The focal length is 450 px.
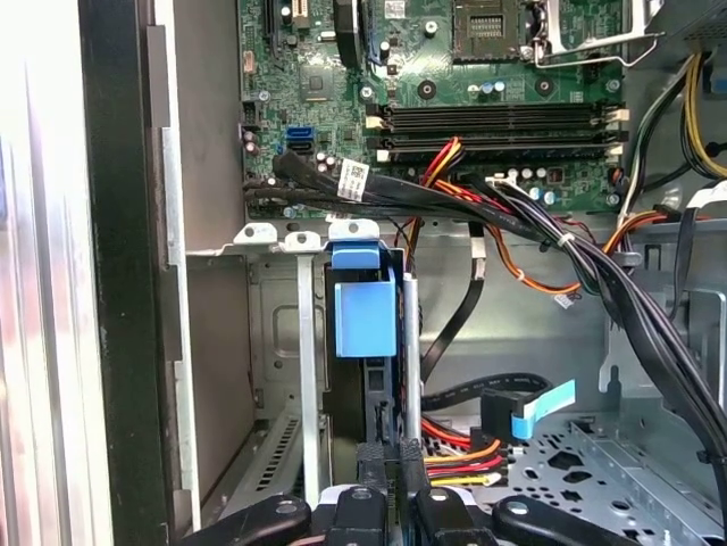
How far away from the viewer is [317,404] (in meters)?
0.163

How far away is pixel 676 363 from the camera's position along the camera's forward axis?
19.4 centimetres

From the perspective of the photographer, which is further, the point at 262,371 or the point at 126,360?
the point at 262,371

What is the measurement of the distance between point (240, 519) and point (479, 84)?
0.909ft

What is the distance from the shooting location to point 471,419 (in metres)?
0.317

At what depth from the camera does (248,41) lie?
0.288m

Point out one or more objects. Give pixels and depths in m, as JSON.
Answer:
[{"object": "cage rails", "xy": [308, 353], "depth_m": 0.161}]

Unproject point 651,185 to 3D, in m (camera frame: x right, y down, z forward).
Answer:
(0.190, -0.060, 0.293)

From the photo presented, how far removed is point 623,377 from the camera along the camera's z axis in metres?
0.253

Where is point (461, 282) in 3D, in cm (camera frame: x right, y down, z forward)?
(6.9, 0.3, 31.1)

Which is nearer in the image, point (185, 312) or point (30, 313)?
point (185, 312)

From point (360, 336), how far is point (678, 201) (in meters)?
0.261

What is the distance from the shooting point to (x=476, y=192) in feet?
0.818

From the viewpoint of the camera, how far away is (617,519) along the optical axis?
8.33 inches

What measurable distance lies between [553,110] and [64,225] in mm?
341

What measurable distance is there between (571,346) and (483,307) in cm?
6.8

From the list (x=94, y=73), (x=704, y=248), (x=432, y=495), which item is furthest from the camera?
(x=704, y=248)

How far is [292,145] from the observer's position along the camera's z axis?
0.287 meters
